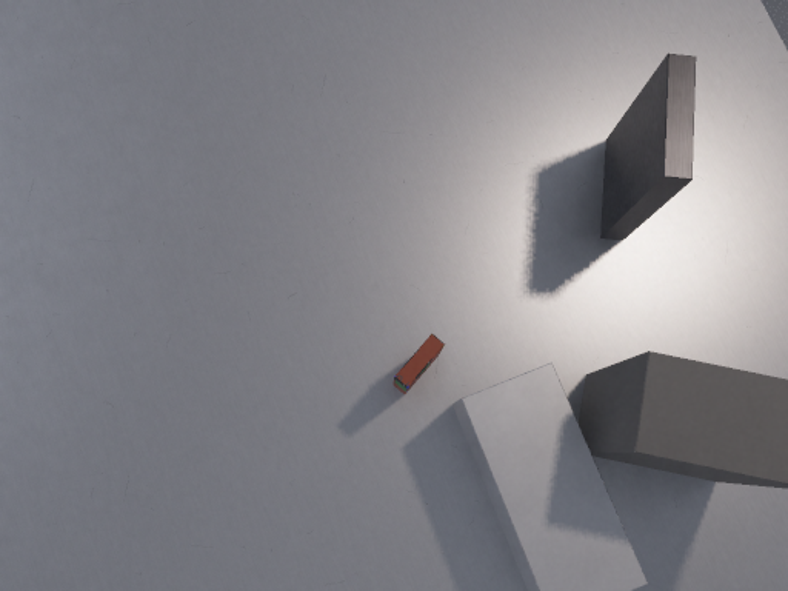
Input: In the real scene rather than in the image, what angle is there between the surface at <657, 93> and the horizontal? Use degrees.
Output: 90
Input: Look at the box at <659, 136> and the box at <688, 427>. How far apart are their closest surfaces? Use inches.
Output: 4.8
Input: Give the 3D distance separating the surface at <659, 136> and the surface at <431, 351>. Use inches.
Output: 8.8
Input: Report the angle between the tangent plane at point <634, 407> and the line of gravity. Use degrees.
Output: 1
